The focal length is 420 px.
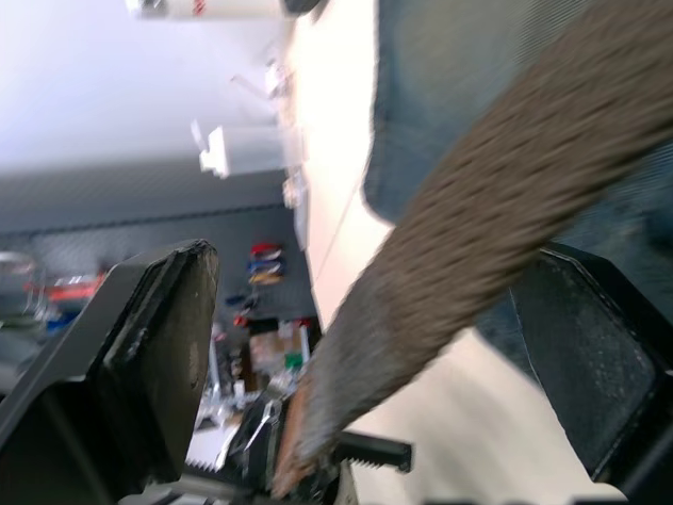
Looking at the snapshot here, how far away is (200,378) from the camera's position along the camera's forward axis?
80 mm

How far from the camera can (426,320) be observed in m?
0.066

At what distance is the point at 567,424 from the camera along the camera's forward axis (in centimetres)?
7.8

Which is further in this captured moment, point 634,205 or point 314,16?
point 314,16

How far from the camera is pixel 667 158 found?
0.099 meters

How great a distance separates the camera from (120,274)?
7.0cm

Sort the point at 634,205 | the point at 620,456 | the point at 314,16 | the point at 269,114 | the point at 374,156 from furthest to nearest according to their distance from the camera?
the point at 269,114 > the point at 314,16 > the point at 374,156 > the point at 634,205 > the point at 620,456

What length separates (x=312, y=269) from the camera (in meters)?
0.699

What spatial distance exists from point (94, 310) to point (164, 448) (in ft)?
0.079

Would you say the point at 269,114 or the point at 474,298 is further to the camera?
the point at 269,114

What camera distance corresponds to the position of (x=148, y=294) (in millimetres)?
66

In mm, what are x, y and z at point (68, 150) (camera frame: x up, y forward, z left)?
(202, 809, 532)

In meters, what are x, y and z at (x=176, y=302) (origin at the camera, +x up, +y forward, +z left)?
(-0.008, 0.069, 0.027)

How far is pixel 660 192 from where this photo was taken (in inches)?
4.03

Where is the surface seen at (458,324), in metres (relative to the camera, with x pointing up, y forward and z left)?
(-0.012, 0.068, -0.020)

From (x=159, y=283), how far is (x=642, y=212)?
118 millimetres

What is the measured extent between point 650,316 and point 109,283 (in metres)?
0.085

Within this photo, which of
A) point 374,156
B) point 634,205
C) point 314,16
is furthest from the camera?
point 314,16

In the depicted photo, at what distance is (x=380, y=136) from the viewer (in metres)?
0.296

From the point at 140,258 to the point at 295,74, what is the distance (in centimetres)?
56.2

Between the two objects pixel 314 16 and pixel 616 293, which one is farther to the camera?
pixel 314 16
